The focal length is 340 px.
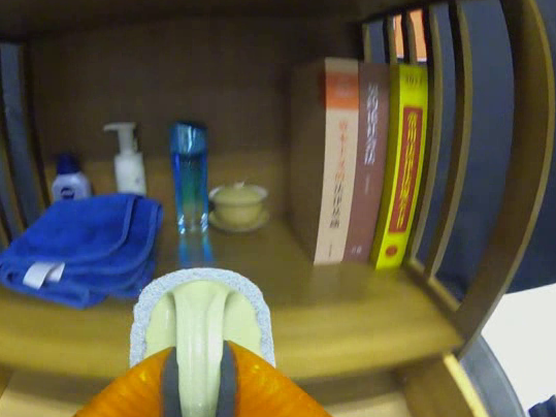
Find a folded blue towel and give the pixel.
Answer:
(84, 250)

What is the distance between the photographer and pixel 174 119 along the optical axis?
1.631 feet

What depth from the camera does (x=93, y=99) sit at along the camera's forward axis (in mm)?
453

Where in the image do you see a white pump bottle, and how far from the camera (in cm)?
(128, 160), 47.3 cm

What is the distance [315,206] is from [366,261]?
112 millimetres

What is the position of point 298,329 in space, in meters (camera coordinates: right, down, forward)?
(0.025, 0.136, 0.316)

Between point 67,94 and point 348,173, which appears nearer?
point 348,173

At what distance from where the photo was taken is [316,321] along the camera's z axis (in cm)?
33.0

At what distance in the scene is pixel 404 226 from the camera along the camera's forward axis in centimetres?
41.4

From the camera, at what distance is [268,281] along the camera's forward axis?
397mm

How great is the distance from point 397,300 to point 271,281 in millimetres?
154

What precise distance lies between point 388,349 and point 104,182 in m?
0.504

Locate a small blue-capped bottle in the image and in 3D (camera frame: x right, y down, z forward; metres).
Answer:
(69, 179), at (-0.324, -0.056, 0.457)

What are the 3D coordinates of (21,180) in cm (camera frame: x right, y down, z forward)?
(-39.7, -5.6, 41.7)

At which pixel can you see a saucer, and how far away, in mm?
(253, 226), 511 mm

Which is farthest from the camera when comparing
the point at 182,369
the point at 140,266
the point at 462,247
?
the point at 462,247

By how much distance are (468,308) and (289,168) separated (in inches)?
14.80

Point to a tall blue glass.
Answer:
(188, 178)

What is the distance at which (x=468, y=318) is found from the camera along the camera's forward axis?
288 mm

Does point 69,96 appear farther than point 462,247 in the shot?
No

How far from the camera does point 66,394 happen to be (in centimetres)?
28.3

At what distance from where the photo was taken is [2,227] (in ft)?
1.165
